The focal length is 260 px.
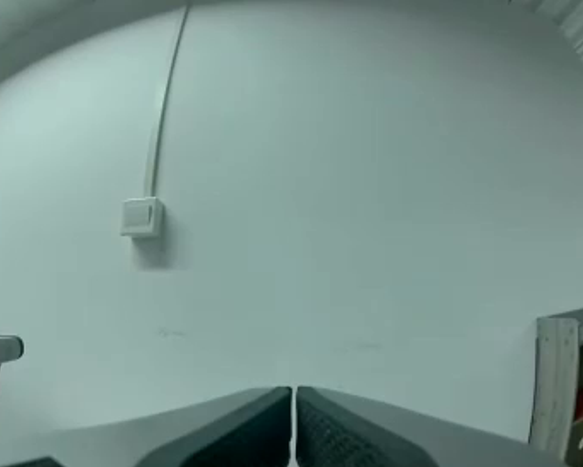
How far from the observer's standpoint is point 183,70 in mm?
705

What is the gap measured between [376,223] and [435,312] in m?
0.25

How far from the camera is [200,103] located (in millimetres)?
672

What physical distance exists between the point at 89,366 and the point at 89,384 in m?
0.05

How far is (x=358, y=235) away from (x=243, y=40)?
2.325 ft

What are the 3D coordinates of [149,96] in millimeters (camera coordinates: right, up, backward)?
(-418, 412, -685)

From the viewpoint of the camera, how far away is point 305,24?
754mm

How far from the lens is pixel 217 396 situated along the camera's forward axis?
491 millimetres

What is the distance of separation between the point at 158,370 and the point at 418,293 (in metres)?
0.63

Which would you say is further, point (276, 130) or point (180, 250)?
point (276, 130)

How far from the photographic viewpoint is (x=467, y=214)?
23.18 inches

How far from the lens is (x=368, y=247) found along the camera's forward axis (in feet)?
1.87

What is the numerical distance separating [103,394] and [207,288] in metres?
0.40

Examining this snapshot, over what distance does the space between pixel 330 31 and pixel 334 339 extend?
36.28 inches

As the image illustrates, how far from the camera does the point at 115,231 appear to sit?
58.8cm

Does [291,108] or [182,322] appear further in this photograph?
[291,108]

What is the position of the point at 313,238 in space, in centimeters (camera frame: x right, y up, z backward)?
(5.0, -1.1, -57.7)

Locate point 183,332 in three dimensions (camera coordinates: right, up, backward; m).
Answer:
(-0.243, -0.217, -0.528)

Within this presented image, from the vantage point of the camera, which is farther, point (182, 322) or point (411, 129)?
point (411, 129)

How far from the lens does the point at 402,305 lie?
53.7 centimetres

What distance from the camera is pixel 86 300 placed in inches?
21.51
